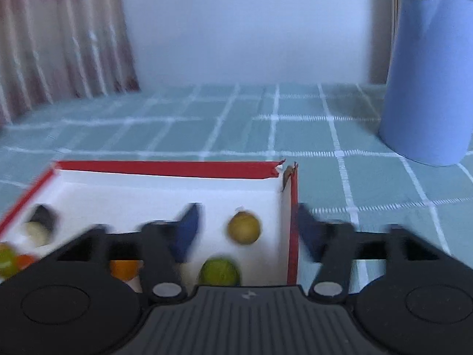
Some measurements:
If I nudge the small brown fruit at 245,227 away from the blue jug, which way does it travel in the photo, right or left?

left

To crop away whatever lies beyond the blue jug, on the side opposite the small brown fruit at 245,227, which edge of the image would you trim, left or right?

right

